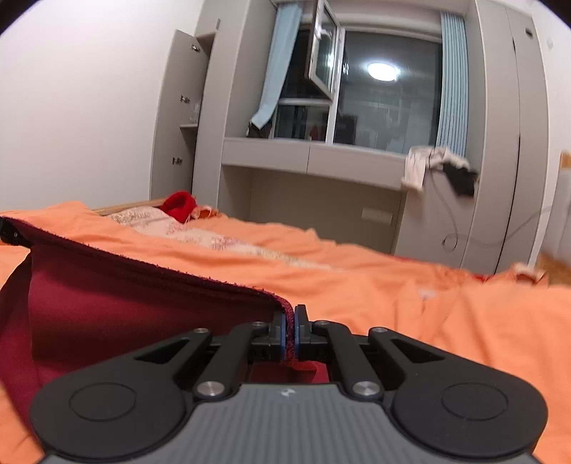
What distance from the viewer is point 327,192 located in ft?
7.177

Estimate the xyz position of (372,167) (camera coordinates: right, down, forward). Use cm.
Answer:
(51.9, -50.0, 154.7)

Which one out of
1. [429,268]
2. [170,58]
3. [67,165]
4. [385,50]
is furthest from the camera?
[385,50]

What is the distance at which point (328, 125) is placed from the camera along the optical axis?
2.187 meters

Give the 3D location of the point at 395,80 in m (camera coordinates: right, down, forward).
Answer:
(1.013, -1.591, 2.011)

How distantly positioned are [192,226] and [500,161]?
182.8 cm

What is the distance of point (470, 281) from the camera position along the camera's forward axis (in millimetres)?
899

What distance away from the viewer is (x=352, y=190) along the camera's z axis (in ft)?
6.940

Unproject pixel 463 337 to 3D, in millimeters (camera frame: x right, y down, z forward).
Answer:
(258, 132, 316)

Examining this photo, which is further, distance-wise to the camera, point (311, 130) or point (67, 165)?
point (311, 130)

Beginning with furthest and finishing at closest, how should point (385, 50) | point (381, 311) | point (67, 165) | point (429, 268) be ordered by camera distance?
point (385, 50)
point (67, 165)
point (429, 268)
point (381, 311)

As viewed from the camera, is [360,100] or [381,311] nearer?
[381,311]

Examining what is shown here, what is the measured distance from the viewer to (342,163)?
5.277 ft

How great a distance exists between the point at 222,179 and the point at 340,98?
1.365 m

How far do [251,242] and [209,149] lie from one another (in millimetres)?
1228

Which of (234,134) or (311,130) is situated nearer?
(234,134)

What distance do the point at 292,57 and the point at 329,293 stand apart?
2.501m

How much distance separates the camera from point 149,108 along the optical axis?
167.4 centimetres

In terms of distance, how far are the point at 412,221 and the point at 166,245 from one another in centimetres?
139.7

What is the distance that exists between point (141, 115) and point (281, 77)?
47.20 inches

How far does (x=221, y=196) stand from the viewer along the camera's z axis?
2018 millimetres

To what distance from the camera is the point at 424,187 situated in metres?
1.436

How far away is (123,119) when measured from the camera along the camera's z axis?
4.950 ft
